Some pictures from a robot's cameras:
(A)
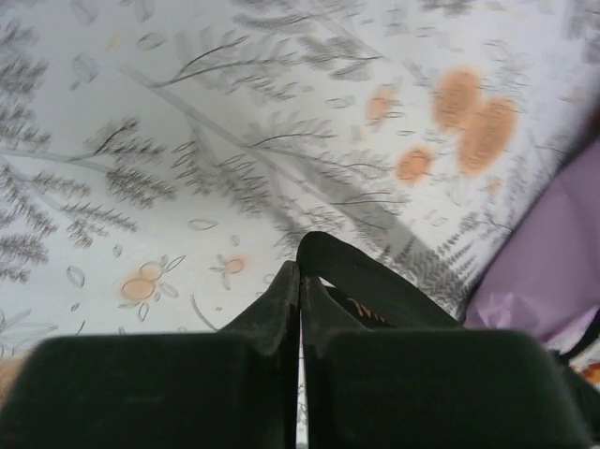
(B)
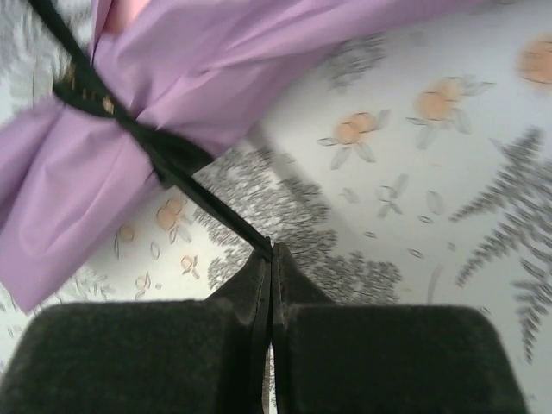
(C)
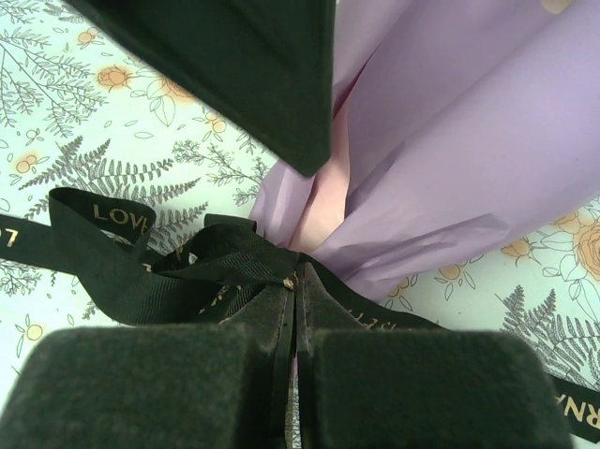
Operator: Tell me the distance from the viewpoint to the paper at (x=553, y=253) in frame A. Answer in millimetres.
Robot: 257 mm
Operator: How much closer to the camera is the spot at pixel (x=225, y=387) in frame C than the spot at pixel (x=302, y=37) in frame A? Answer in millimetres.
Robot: 102 mm
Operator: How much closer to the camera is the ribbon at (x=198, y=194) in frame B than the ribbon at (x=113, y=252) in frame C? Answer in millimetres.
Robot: 37 mm
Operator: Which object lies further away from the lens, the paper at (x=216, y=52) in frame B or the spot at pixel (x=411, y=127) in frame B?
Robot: the spot at pixel (x=411, y=127) in frame B
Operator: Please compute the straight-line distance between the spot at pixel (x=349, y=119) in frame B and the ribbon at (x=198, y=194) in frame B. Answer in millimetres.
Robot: 72 mm
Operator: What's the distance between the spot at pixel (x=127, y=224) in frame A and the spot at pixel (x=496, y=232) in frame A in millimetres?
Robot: 254 mm
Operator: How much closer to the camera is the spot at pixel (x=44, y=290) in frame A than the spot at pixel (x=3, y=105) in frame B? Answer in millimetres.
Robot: 44 mm
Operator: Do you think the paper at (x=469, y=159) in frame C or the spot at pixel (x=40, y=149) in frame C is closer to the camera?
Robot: the paper at (x=469, y=159) in frame C
